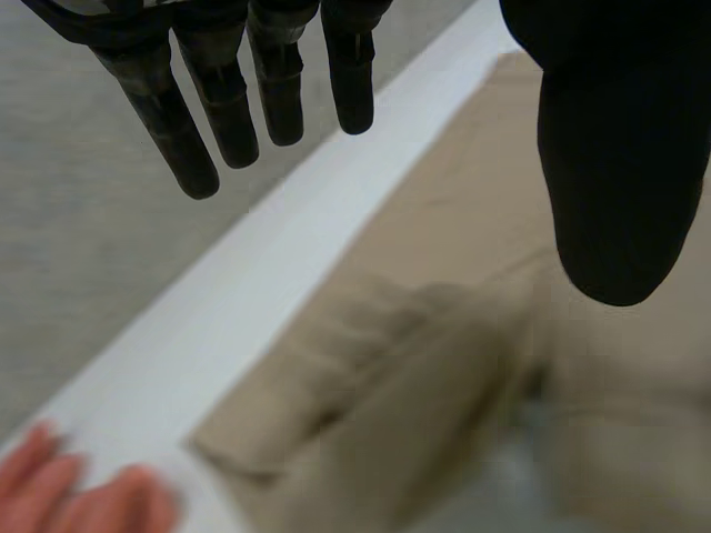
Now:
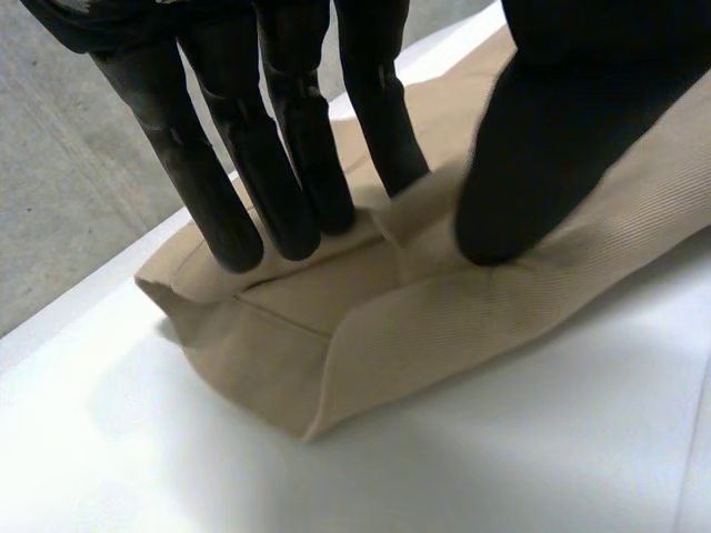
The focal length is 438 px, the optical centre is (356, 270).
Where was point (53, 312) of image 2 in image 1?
[207, 265]
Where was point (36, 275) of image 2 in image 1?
[192, 238]
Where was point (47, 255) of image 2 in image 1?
[197, 224]
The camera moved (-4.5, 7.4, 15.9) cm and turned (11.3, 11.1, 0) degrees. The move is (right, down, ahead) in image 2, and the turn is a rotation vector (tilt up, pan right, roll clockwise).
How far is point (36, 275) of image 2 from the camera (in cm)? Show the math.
In image 1: (192, 238)
Lens distortion: small
Without the rotation = (192, 238) rotated by (-11.3, -11.1, 0) degrees = (85, 326)
Disparity in y = 326 - 275 = 51 px
Pixels from centre = 326 - 270 = 56 px
Depth = (focal length * move down - pixels from centre * move ahead) / disparity = (438 * 7.4 - 56 * 15.9) / 51 = (3241.2 - 890.4) / 51 = 2350.8 / 51 = 46.1 cm
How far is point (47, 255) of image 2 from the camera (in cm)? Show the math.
In image 1: (197, 224)
Lens distortion: small
Without the rotation = (197, 224) rotated by (-11.3, -11.1, 0) degrees = (92, 311)
Disparity in y = 311 - 255 = 56 px
Pixels from centre = 311 - 270 = 41 px
Depth = (focal length * move down - pixels from centre * move ahead) / disparity = (438 * 7.4 - 41 * 15.9) / 56 = (3241.2 - 651.9) / 56 = 2589.3 / 56 = 46.2 cm
